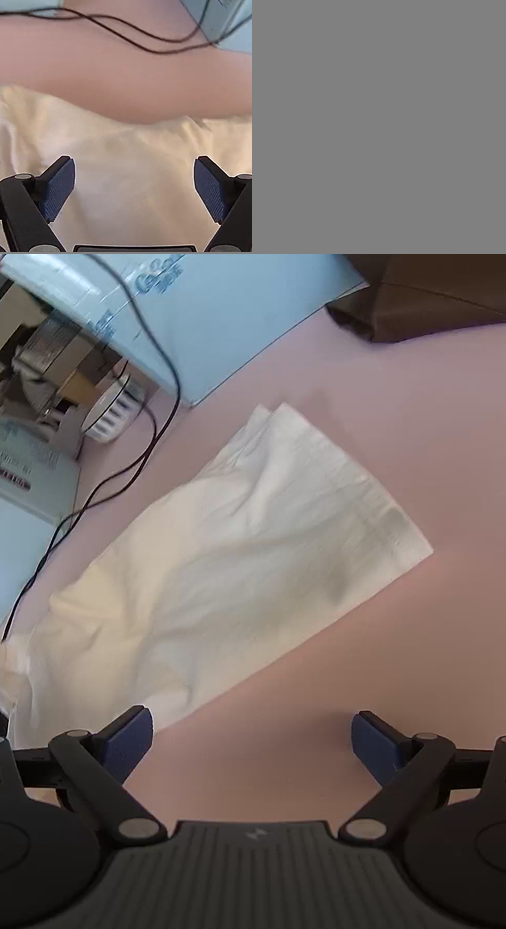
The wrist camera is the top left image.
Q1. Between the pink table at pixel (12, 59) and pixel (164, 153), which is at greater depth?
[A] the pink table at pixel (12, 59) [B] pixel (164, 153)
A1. [A]

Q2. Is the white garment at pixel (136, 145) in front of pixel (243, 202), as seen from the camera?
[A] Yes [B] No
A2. [B]

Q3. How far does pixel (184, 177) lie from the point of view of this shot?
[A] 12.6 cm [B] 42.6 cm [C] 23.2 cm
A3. [C]

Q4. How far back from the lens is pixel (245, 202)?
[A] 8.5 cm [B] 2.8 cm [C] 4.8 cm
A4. [A]

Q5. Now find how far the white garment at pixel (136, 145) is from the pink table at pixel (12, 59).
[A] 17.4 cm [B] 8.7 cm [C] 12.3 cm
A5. [A]

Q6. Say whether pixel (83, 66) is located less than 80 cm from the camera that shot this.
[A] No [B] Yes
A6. [B]

